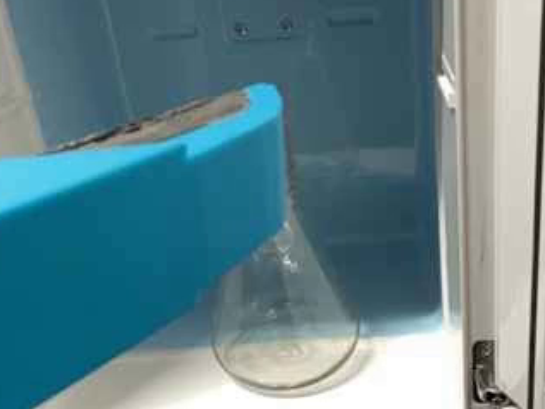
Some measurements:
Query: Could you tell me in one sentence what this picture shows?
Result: A bright blue gripper finger and a clear conical flask are seen in a blue-walled enclosure with a white floor.
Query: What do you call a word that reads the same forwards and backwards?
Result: A word that reads the same in both directions is called a palindrome.
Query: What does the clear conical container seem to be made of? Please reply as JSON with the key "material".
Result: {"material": "glass"}
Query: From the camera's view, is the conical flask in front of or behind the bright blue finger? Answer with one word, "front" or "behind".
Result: Behind
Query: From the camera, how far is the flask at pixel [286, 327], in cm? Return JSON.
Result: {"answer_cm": 46.0}
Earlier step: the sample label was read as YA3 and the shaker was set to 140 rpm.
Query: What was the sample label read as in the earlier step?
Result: The sample label was read as YA3.
